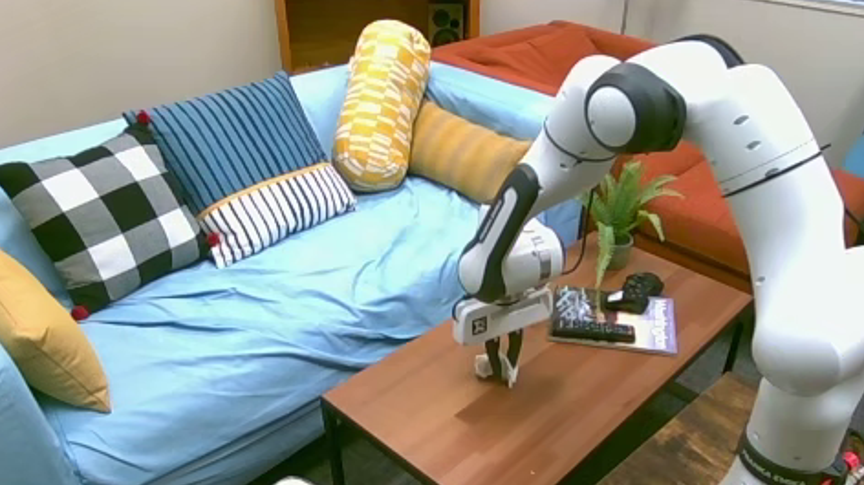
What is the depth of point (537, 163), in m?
1.002
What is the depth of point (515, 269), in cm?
111.8
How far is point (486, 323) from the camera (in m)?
1.291
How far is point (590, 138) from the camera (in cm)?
94.4
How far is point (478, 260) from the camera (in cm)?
111.0
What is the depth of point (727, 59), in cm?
85.1
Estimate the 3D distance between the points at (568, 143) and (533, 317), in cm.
44.5
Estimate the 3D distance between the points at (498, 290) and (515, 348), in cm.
27.4
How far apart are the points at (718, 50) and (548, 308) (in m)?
0.602
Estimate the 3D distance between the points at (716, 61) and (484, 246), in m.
0.413
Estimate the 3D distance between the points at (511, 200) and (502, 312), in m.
0.315
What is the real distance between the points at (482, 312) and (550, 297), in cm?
14.3
